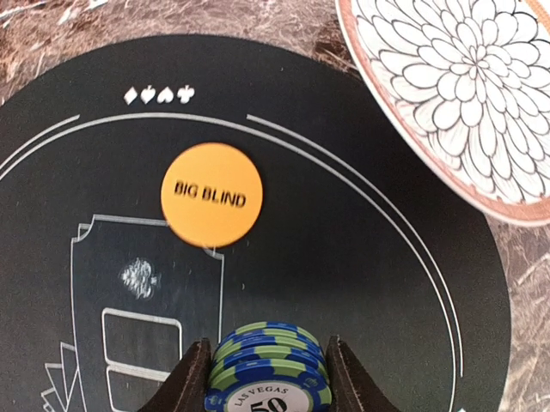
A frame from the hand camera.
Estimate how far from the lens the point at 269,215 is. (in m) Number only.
0.141

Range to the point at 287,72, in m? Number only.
0.146

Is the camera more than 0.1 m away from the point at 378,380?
Yes

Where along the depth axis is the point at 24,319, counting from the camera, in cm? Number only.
13.3

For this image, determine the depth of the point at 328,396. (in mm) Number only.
69

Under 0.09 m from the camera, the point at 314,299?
No

